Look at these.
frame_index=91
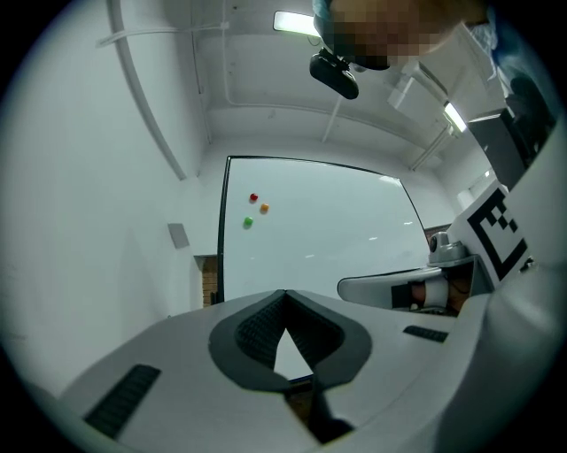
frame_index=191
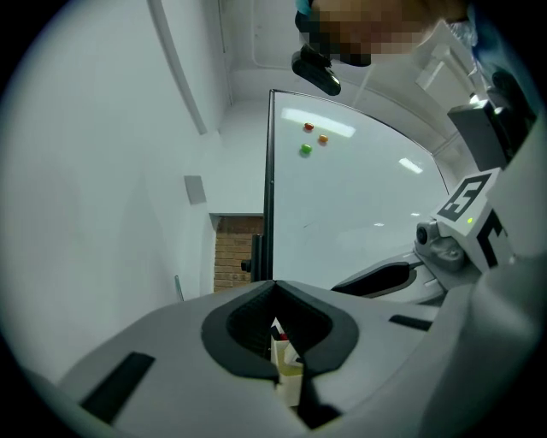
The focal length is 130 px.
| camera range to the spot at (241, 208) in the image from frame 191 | 99.2cm |
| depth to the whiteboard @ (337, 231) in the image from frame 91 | 49.3cm |
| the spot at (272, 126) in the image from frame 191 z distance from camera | 31.5cm |
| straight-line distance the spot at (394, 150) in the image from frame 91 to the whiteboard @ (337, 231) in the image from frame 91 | 294.6cm |
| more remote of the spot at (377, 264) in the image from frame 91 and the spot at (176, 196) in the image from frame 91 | The spot at (176, 196) in the image from frame 91 |
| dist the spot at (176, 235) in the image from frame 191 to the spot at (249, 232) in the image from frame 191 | 55.3cm |
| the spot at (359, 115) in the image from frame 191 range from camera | 40.5cm |
